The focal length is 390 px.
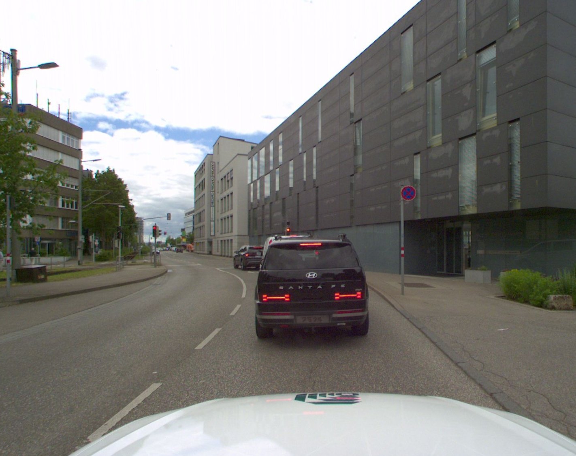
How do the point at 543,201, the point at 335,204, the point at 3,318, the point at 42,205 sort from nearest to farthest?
the point at 3,318
the point at 543,201
the point at 42,205
the point at 335,204

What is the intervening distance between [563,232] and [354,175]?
12.7 metres

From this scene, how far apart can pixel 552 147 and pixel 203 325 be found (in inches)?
485

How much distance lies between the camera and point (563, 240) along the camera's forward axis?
14.9m

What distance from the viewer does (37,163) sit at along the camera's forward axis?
12.8 m

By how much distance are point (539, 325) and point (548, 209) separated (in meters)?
8.74

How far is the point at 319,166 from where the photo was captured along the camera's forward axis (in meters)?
29.7

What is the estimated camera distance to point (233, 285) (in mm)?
16146

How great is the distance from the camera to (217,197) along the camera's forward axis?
72.6 meters

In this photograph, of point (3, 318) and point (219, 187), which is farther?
point (219, 187)

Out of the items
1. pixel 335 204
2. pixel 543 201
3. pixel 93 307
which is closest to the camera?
pixel 93 307

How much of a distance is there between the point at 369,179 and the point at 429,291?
12.3 m

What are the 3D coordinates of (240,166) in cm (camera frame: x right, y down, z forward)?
(-636, -842, 5680)

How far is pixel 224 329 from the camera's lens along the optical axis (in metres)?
7.39

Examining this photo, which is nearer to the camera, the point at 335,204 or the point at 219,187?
the point at 335,204

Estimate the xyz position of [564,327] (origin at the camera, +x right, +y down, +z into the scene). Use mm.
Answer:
(4845, 1707, 6392)

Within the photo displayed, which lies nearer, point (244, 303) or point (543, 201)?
point (244, 303)

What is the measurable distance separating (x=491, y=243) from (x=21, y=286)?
20.0 metres

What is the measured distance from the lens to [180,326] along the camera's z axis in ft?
26.3

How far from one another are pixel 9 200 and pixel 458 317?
42.2ft

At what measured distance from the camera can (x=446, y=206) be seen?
16.7 metres

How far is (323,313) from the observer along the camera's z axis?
19.2 feet

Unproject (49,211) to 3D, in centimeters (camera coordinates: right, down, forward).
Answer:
(-752, -48, 1334)
